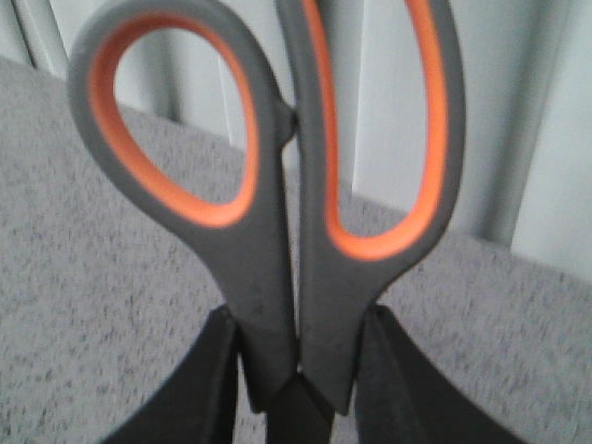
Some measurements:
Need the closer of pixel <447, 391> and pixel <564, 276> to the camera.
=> Pixel <447, 391>
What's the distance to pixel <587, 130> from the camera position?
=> 11.0 in
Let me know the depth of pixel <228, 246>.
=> 4.0 in
